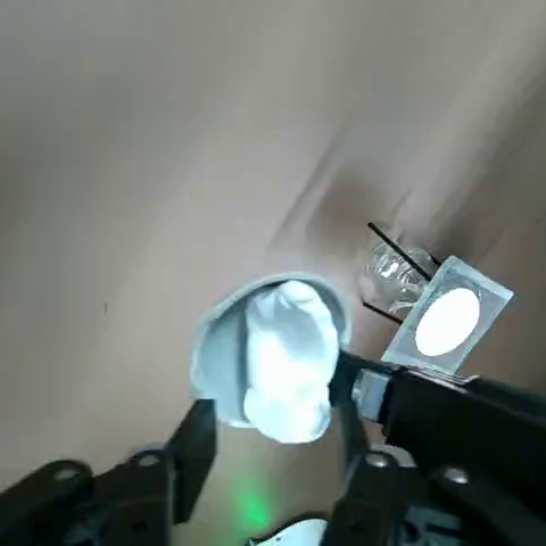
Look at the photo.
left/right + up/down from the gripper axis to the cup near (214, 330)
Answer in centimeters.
2.9 to the left, then 2.5 up
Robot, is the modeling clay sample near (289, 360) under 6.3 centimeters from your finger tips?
Yep.
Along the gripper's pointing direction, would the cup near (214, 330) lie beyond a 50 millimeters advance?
Nope.
